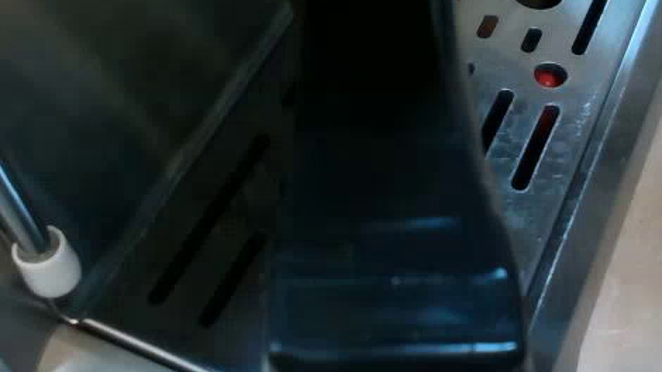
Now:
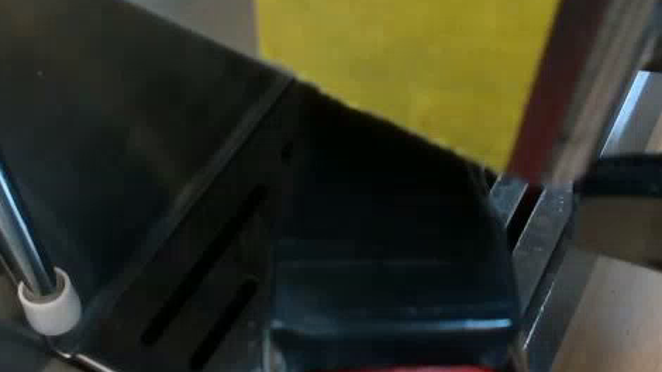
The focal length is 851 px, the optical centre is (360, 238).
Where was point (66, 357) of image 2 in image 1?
[73, 322]
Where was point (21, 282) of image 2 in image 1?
[14, 243]
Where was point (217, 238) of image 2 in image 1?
[220, 192]
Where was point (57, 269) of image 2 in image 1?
[49, 227]
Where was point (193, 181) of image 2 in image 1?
[191, 135]
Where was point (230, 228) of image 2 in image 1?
[233, 182]
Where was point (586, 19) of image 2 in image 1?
out of view
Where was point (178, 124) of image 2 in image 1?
[167, 74]
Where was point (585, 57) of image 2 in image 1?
out of view
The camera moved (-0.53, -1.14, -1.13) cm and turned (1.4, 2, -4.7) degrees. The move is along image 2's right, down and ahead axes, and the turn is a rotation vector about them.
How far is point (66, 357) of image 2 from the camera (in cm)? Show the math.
In image 1: (73, 322)
Lens distortion: small
Corrected for the turn = (73, 322) rotated by (-1.4, -2, 4.7) degrees = (32, 319)
Parallax in y = 319 − 357 = -38 px
Pixels from centre = 319 − 238 = 81 px
Depth = (focal length × move down − pixels from centre × move ahead) ÷ parallax = (851 × (-1.14) − 81 × (-1.13)) ÷ (-38) = (-970.14 − (-91.53)) ÷ (-38) = -878.61 ÷ (-38) = 23.1 cm
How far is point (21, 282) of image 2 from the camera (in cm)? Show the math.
In image 1: (14, 243)
Lens distortion: small
Corrected for the turn = (14, 243) rotated by (-1.4, -2, 4.7) degrees = (-21, 234)
Parallax in y = 234 − 282 = -48 px
Pixels from centre = 234 − 238 = -4 px
Depth = (focal length × move down − pixels from centre × move ahead) ÷ parallax = (851 × (-1.14) − (-4) × (-1.13)) ÷ (-48) = (-970.14 − 4.52) ÷ (-48) = -974.66 ÷ (-48) = 20.3 cm
